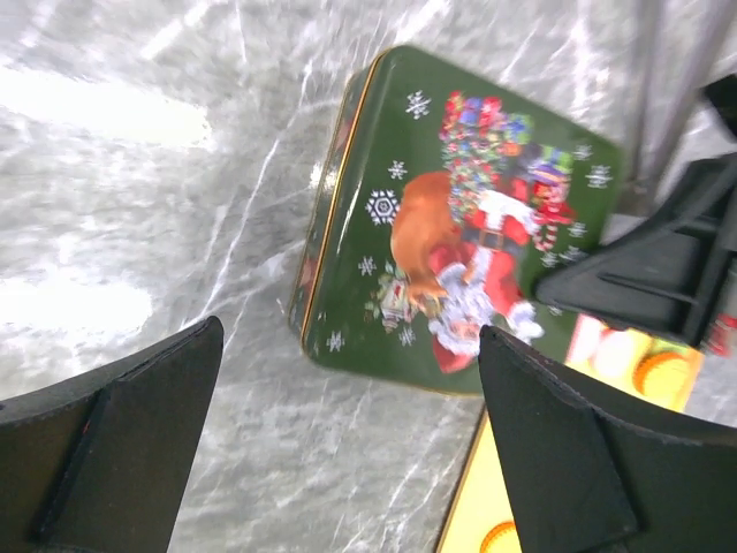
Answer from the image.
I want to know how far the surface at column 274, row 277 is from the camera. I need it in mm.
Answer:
281 millimeters
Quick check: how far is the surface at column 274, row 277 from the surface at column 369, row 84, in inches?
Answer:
4.9 inches
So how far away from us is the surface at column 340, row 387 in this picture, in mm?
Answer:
313 millimeters
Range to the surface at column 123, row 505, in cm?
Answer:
9.0 centimeters
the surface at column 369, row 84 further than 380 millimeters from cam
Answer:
no
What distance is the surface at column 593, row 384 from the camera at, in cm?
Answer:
9.5 centimeters
